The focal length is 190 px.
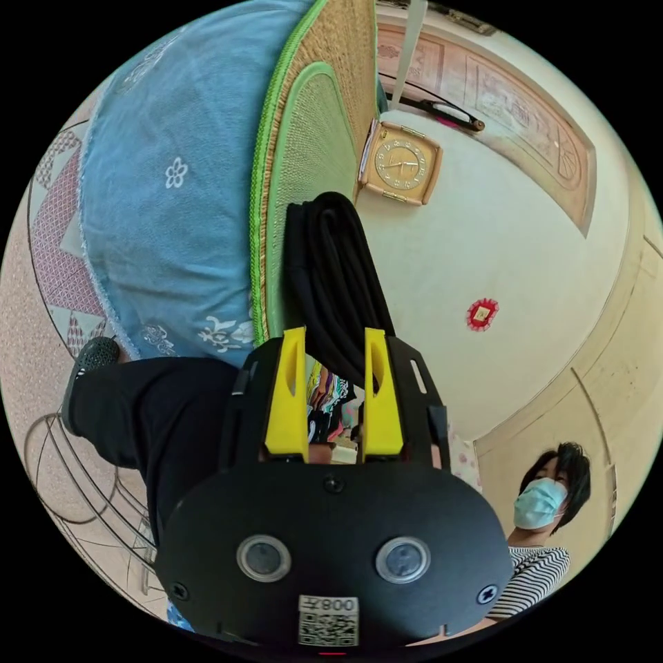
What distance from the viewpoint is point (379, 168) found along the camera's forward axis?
2.882ft

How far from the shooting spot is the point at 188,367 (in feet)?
0.821

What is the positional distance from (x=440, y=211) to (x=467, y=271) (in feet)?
1.707

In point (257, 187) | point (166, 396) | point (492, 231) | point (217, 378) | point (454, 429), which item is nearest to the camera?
point (257, 187)

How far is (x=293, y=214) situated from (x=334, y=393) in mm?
1294

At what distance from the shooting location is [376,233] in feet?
4.042

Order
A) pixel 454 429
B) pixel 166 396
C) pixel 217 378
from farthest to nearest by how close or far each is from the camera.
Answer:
pixel 454 429, pixel 217 378, pixel 166 396

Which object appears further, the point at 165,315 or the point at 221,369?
the point at 221,369

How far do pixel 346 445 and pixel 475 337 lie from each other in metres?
1.880

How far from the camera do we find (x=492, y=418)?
7.983 ft

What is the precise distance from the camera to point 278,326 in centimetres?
27.6

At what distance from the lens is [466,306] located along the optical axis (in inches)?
56.80

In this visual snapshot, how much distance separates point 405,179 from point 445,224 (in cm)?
42.3

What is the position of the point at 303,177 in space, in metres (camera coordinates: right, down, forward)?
(-0.043, -0.233, 0.223)

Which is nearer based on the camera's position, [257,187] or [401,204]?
[257,187]

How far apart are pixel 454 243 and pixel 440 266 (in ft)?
0.686

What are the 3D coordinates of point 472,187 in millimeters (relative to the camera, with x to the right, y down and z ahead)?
(958, -1036, 875)

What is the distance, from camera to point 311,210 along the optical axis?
215 mm

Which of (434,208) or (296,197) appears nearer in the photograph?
(296,197)

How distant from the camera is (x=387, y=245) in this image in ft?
4.176

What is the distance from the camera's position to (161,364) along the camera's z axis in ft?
0.753

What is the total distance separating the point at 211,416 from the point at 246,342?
110 mm

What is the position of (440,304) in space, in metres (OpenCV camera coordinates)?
(0.904, -0.283, 1.477)
